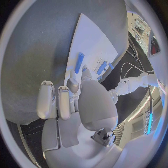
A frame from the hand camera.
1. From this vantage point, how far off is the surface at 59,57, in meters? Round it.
Around 0.09 meters
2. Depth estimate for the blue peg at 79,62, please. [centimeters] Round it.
Around 11 centimeters
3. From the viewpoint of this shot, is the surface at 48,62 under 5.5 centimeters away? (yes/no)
No
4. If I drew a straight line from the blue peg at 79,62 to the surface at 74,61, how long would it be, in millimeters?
Around 15 millimeters
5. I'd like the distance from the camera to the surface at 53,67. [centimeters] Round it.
Around 9 centimeters
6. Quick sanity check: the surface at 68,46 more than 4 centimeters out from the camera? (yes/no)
Yes
